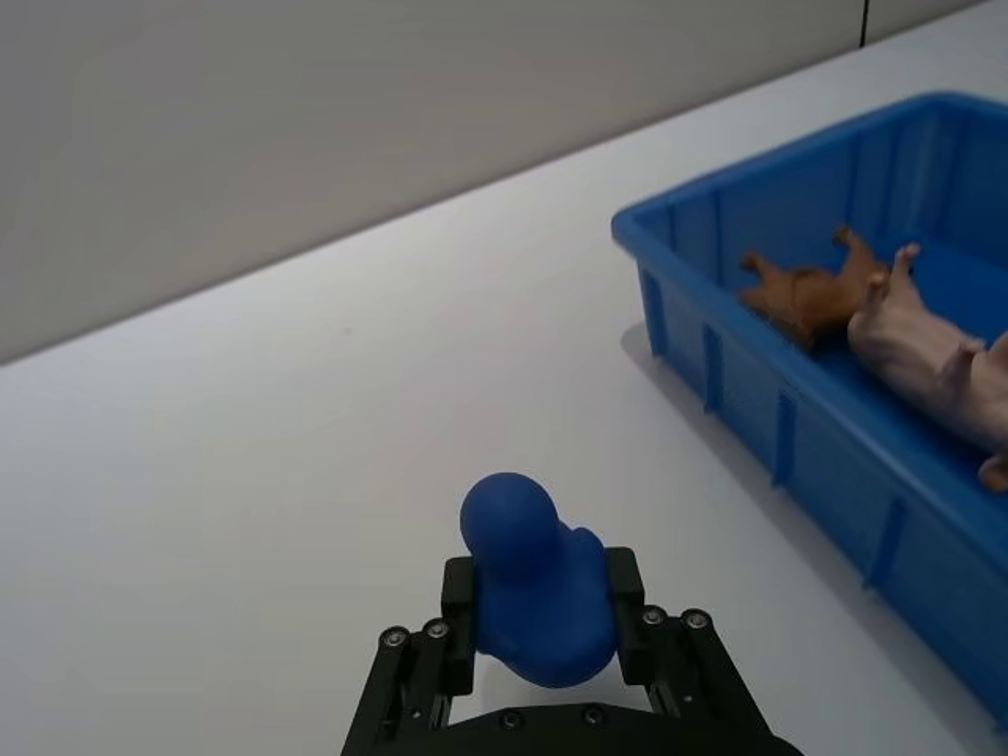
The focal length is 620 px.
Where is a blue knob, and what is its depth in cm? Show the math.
Position in the image: (529, 580)
Edge pixels: (475, 588), (606, 569)
Apparent size = √((606 − 475)² + (588 − 569)²) = 132 px
True size ≈ 3.6 cm
Distance from the camera = focal length × true size ÷ apparent size = 620 × 3.6 ÷ 132 = 16.9 cm
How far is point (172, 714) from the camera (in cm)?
20.8
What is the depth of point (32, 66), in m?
0.371
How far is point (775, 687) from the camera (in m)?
0.175
